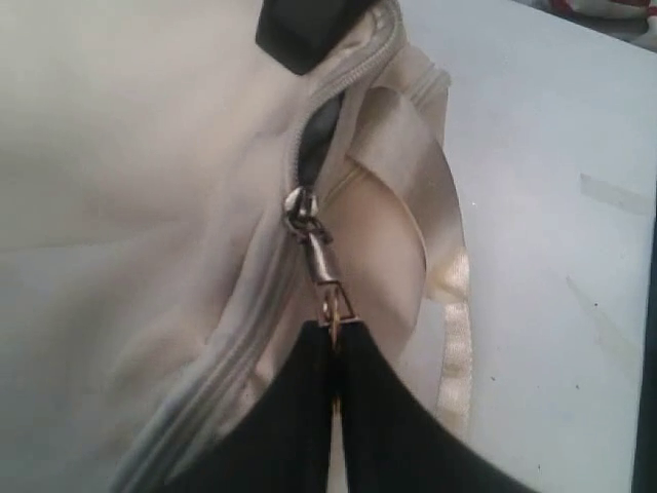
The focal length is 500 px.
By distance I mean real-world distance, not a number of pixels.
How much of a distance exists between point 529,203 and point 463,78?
12.9 cm

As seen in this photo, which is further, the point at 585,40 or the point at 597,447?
the point at 585,40

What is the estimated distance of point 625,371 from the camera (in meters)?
0.299

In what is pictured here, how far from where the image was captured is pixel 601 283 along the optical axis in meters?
0.330

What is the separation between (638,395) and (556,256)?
93mm

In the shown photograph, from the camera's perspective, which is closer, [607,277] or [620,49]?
[607,277]

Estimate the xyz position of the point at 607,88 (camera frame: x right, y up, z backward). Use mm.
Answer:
(240, 116, -439)

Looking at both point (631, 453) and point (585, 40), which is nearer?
point (631, 453)

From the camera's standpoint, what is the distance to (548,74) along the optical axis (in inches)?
17.32

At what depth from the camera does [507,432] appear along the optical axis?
0.277 metres

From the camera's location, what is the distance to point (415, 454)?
0.220 ft

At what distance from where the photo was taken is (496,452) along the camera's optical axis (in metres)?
0.271

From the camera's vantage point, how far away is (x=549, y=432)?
0.914 ft

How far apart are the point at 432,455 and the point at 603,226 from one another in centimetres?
34.1

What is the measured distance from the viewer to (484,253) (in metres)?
0.335

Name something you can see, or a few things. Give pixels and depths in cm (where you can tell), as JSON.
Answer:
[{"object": "webbing handle", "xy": [452, 298], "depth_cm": 28.9}, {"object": "slider", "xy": [300, 211]}, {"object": "table", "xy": [554, 205], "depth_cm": 36.1}]

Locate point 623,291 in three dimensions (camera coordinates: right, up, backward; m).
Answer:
(0.191, -0.044, -0.329)
